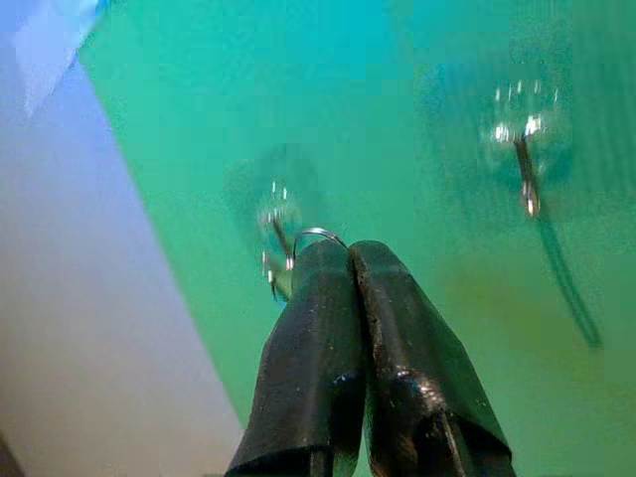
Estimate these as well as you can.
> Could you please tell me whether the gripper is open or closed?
The gripper looks closed, with its fingertips together.
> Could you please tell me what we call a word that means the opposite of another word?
An antonym.
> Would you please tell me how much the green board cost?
I'm sorry, but I can't tell its price from a photo.
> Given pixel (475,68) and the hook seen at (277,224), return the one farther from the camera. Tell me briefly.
I think the hook seen at (277,224).
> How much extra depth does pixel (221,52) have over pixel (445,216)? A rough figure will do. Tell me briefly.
Something like 3 centimetres.
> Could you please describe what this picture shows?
A dark two-fingered gripper is in front of a green surface with two clear mounts holding small metal hooks, and a pale area is on the left.
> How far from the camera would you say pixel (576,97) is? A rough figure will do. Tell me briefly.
Looks like 11 centimetres.
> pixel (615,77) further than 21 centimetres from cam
No
